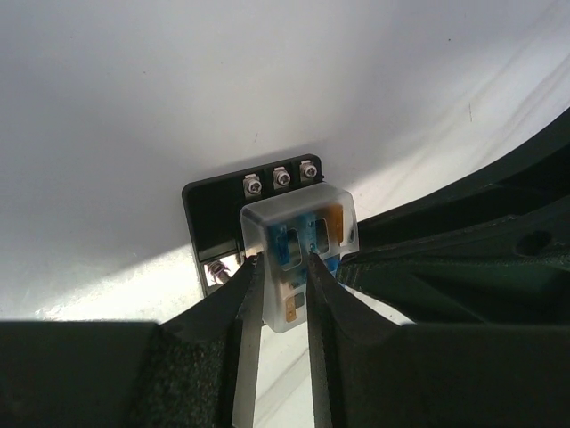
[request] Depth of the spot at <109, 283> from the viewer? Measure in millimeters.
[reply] 142 millimeters.
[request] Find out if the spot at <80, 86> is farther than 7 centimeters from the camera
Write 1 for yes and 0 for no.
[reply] 1
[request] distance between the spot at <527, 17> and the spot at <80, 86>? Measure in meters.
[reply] 0.279 meters.
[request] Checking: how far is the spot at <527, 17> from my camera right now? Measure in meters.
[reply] 0.236 meters.
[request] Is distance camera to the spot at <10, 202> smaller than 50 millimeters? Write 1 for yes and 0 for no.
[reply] 0
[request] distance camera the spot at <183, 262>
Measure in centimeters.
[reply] 15.6 centimeters.
